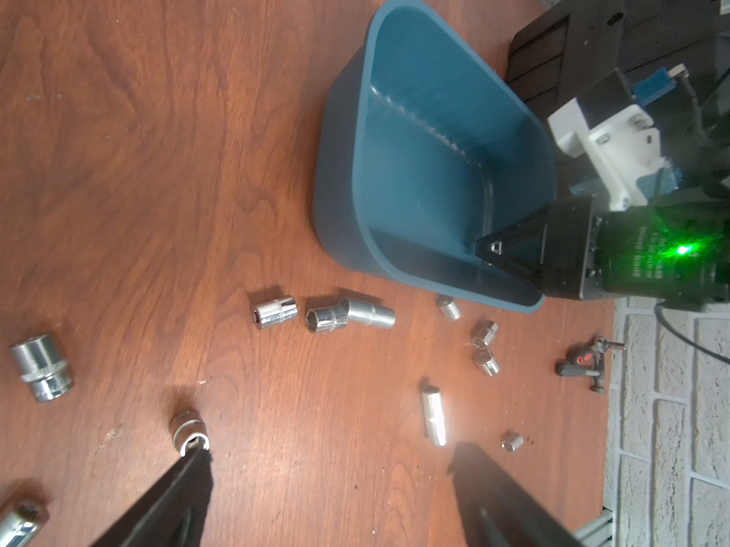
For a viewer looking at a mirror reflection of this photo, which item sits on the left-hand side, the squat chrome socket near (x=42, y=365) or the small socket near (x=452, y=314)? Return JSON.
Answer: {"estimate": "the small socket"}
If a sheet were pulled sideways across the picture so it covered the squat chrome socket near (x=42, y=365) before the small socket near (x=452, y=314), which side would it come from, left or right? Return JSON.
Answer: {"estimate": "left"}
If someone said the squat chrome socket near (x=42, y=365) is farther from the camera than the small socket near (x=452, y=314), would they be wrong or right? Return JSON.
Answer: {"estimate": "wrong"}
